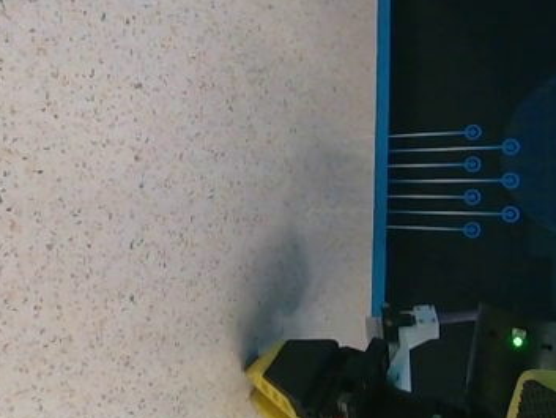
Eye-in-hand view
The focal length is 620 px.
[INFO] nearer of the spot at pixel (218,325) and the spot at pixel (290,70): The spot at pixel (218,325).
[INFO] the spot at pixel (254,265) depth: 48.6 cm.
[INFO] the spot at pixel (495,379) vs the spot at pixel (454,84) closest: The spot at pixel (495,379).
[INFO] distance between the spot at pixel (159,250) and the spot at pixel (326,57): 30.0 cm.
